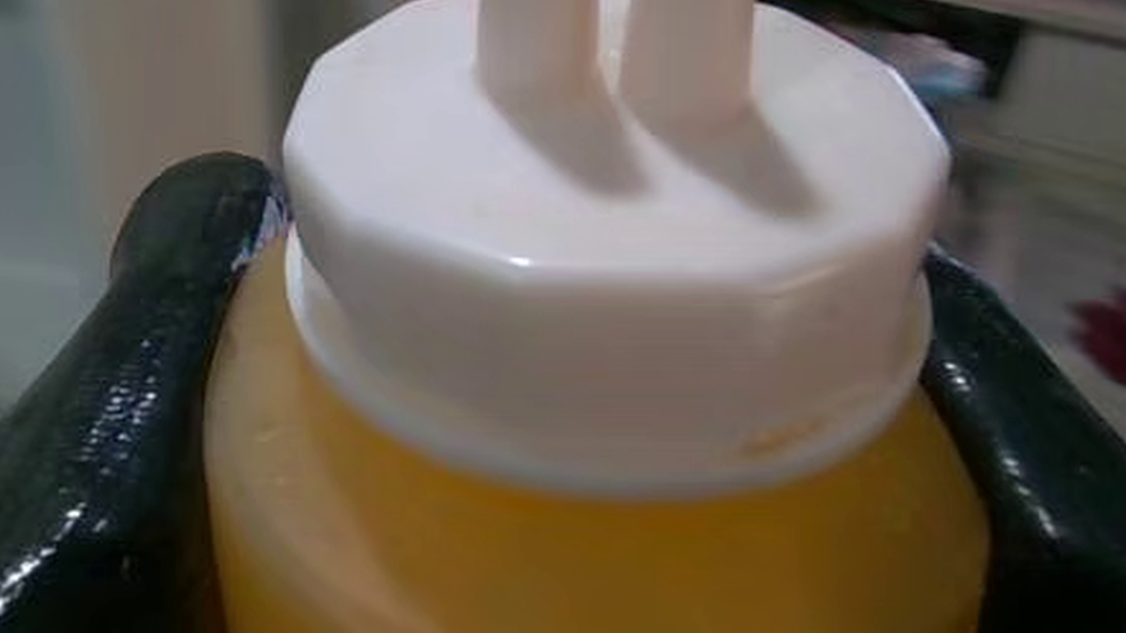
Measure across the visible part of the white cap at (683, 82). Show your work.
Physical size ≈ 4.0 cm
Endpoints: (307, 82), (900, 82)
Size in pixels = 900 - 307 = 593 px
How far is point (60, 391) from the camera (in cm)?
6.3
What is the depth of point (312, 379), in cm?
6.2
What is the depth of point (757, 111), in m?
0.065
